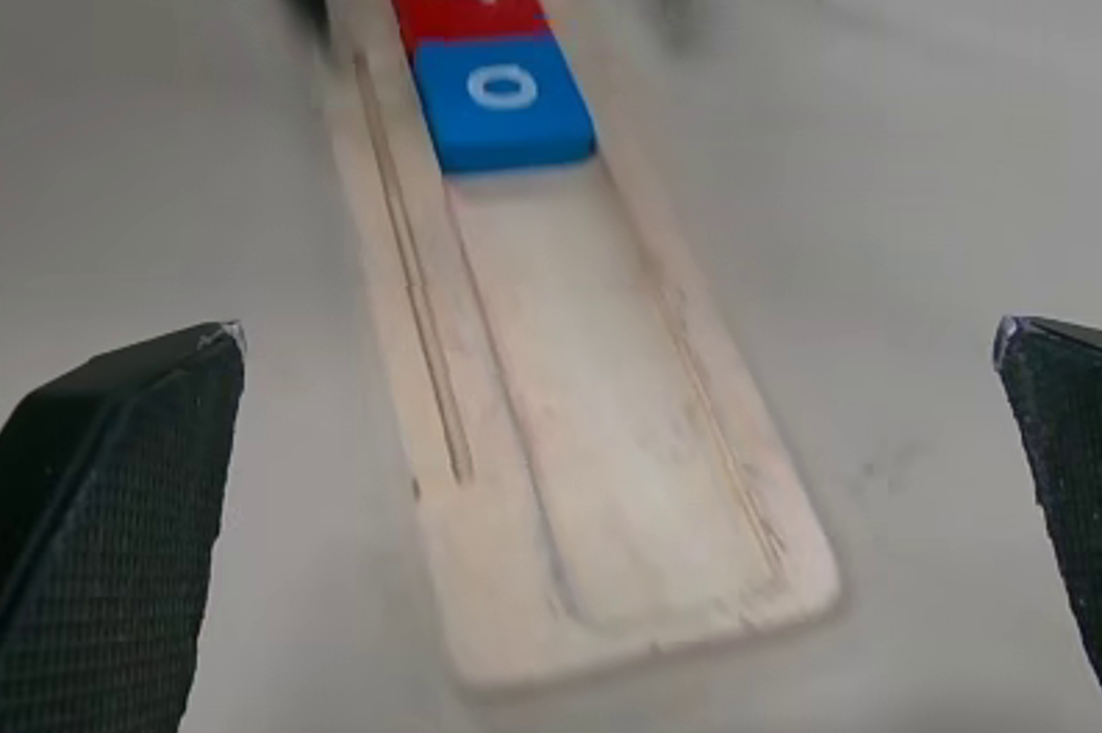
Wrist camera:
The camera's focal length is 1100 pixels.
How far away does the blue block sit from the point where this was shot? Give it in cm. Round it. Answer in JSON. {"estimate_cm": 22}
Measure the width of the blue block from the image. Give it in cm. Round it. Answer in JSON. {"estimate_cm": 3}
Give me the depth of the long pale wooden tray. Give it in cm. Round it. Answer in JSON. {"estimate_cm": 17}
